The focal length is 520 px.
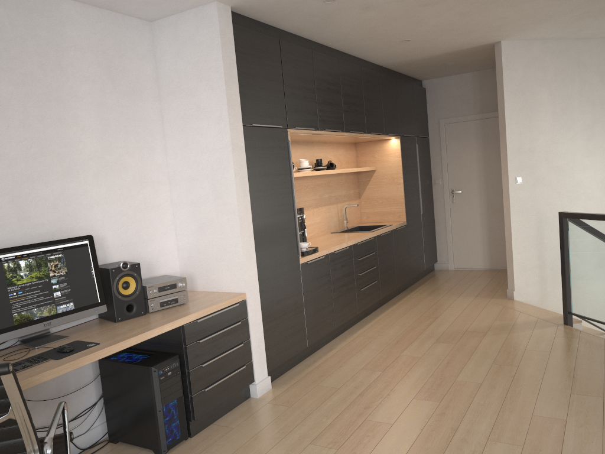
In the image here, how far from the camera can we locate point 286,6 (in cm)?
366

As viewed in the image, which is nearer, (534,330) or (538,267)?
(534,330)

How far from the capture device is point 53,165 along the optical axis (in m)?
3.05

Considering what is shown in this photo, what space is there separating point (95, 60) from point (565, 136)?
4.73m

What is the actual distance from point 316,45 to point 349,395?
9.87ft

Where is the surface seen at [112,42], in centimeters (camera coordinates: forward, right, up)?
(344, -125, 121)

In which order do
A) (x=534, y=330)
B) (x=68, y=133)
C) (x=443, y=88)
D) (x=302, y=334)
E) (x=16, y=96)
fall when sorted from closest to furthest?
(x=16, y=96), (x=68, y=133), (x=302, y=334), (x=534, y=330), (x=443, y=88)

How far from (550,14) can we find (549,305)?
9.81 ft

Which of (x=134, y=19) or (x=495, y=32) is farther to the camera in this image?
(x=495, y=32)

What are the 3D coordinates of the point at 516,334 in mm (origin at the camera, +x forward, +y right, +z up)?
(4488, 1830, -924)

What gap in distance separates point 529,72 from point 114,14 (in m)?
4.13

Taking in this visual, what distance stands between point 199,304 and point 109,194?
3.01ft

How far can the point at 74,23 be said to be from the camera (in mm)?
3197

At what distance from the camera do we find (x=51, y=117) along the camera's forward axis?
304 cm

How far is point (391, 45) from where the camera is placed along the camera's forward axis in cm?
509

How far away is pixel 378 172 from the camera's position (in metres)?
6.58

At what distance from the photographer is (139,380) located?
299 centimetres

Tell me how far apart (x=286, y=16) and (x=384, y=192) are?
3.12 metres

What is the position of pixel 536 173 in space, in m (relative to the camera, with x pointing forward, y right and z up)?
(5.56, 2.48, 0.57)

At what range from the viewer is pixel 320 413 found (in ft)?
11.0

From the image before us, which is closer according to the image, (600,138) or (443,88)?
(600,138)

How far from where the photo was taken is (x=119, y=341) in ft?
8.89

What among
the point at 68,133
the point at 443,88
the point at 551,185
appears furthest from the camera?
the point at 443,88
